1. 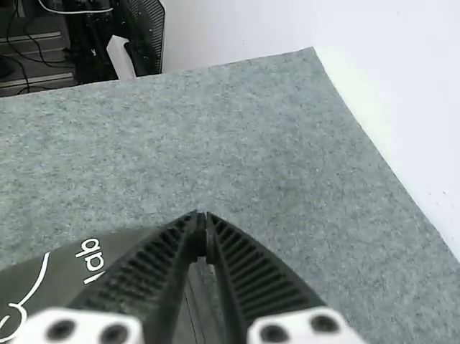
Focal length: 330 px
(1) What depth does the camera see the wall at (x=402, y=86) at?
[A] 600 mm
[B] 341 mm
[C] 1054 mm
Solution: B
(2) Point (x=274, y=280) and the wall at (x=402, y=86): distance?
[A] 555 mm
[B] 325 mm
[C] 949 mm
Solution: B
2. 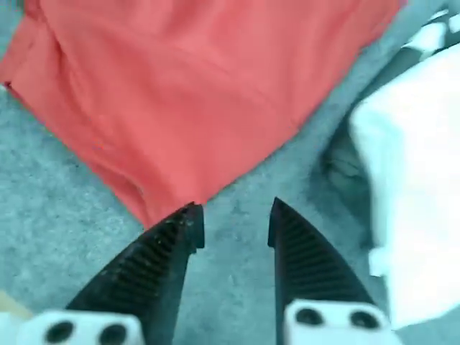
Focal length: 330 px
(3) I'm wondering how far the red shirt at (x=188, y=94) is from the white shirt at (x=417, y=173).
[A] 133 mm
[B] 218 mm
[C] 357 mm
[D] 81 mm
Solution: A
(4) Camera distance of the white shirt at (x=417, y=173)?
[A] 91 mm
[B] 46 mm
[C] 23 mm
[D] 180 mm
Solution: D
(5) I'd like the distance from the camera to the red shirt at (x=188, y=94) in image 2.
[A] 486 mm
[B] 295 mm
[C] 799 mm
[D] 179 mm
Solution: D
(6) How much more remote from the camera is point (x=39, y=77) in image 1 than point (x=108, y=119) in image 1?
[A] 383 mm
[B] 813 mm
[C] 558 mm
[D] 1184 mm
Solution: B
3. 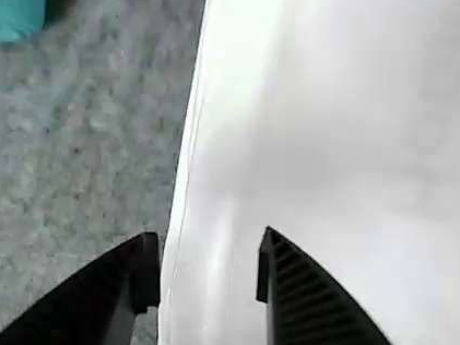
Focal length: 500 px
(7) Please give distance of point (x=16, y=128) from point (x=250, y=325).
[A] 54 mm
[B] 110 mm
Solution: B
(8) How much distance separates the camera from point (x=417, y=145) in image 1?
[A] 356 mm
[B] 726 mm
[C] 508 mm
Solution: A
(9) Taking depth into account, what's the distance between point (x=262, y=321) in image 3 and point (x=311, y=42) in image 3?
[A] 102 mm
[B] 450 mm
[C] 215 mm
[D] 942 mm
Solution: A
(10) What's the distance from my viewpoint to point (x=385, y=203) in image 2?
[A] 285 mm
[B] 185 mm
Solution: B
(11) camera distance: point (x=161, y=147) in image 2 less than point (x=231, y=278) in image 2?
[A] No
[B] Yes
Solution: B
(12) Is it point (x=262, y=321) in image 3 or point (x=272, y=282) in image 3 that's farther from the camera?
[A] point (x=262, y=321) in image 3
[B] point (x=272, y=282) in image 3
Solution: A
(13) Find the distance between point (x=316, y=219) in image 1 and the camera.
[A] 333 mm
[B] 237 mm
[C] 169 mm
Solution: A
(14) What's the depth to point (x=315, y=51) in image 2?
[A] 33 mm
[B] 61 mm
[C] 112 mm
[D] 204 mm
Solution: D
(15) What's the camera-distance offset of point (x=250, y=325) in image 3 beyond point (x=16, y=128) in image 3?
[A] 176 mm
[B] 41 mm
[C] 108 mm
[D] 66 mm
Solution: B
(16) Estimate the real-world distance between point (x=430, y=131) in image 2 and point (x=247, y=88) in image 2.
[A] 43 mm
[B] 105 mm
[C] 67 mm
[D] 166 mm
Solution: B
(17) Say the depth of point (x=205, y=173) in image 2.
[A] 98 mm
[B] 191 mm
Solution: B
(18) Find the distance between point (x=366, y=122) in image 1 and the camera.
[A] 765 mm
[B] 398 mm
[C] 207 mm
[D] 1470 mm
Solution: B
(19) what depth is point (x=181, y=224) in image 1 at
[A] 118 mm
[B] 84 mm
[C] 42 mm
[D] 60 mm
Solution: A
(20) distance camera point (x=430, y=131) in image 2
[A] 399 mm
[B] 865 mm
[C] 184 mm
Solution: C
